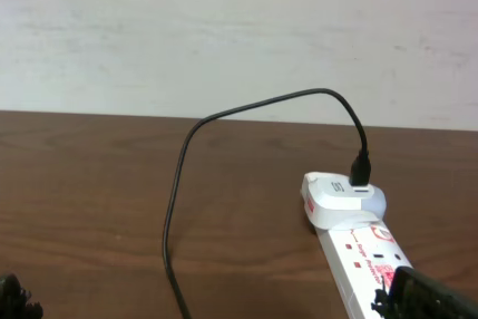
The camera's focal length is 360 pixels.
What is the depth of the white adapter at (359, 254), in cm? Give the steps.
Actual size ≈ 6.7 cm
Edges: (329, 267), (395, 240)
Size in pixels = √((395 − 329)² + (267 − 240)²) = 71 px
Distance from the camera = focal length × actual size ÷ size in pixels = 360 × 6.7 ÷ 71 = 34.0 cm
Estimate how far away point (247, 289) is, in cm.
30.6
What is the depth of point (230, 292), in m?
0.302
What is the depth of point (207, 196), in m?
0.419
